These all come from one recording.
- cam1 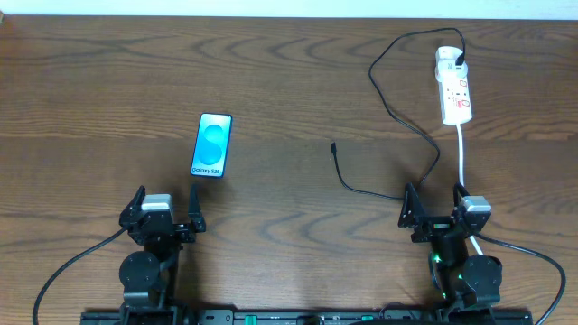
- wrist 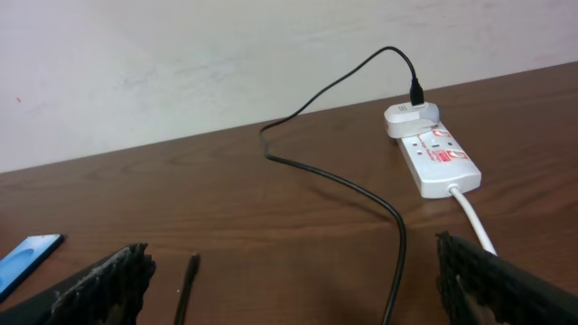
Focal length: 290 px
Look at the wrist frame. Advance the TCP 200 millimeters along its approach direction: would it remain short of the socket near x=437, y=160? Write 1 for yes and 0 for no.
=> 1
